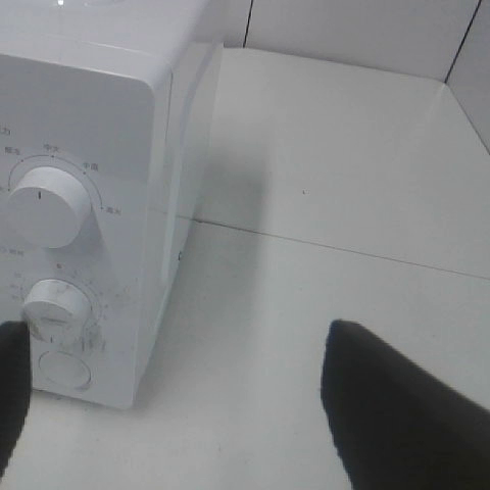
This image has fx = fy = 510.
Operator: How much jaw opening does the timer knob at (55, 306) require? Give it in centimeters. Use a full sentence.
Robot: The span of the timer knob at (55, 306) from edge to edge is 3.5 cm.
